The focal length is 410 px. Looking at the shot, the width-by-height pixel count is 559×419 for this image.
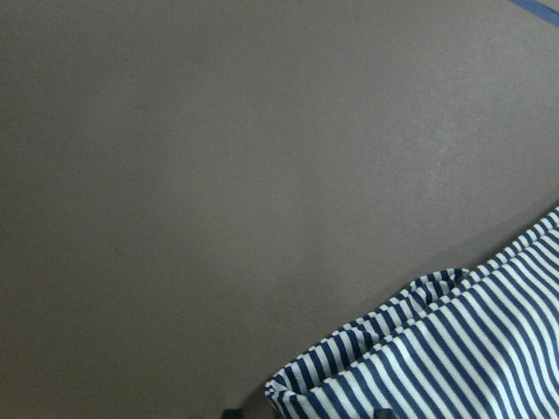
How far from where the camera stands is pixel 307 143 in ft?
0.65

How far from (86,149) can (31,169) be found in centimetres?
2.3

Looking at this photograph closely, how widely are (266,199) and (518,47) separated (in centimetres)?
17.3

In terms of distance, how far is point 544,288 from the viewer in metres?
0.19

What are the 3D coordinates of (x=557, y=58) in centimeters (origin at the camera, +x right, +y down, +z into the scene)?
(16.1, -8.9, 23.3)

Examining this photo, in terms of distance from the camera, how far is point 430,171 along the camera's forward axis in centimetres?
20.4

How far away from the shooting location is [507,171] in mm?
211

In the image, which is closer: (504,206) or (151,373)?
(151,373)

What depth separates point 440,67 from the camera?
8.63 inches

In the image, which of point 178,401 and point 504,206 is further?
point 504,206

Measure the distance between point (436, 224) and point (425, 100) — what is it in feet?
0.22

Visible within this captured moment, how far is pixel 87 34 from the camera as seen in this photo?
0.19 meters

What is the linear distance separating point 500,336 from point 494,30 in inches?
6.70

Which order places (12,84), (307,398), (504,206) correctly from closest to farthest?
(307,398), (12,84), (504,206)

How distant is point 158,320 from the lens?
168mm

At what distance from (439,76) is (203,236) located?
15.1cm

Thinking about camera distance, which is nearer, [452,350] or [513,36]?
[452,350]

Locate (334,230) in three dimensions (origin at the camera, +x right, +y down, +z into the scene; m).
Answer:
(0.026, 0.008, 0.189)

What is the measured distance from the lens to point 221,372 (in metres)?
0.17

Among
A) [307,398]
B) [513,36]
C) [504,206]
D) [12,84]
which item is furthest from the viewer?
[513,36]

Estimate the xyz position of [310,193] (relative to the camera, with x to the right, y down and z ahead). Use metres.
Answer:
(0.014, -0.009, 0.192)

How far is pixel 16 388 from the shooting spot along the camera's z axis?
0.15 m

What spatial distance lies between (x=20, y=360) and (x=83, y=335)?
2.4 centimetres
